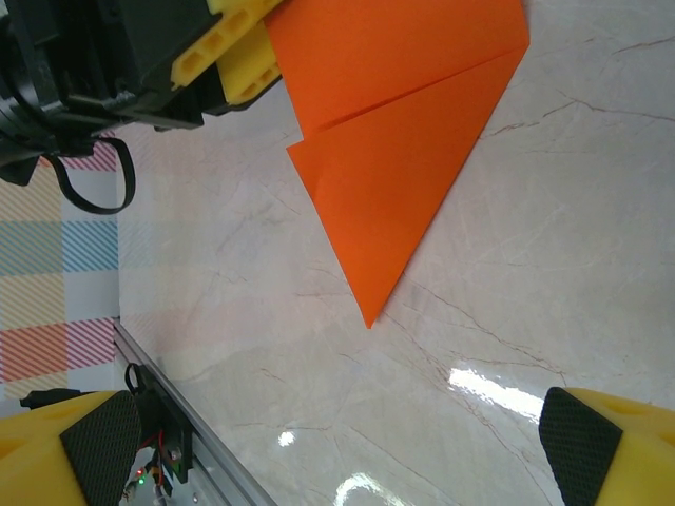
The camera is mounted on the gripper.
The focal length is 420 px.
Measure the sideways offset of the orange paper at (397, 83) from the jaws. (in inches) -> 0.9 in right
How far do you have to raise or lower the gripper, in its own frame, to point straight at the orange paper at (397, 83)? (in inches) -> 2.4 in up
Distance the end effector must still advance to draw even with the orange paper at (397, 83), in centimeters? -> 10.2 cm
